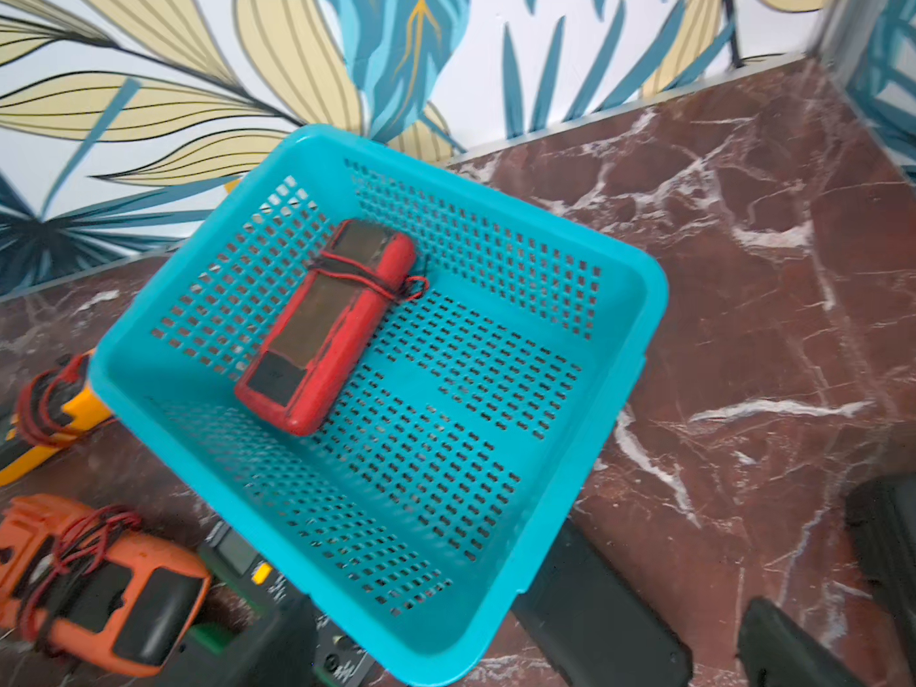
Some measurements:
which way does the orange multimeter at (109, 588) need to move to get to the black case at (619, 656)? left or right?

right

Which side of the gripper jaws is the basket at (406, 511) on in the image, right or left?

left

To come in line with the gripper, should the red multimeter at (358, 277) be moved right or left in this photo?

right

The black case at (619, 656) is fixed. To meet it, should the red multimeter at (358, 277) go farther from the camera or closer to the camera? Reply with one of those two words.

closer

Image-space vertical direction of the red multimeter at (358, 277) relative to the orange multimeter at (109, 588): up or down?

up

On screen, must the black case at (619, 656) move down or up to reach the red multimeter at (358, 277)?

up

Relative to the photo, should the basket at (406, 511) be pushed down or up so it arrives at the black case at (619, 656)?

down

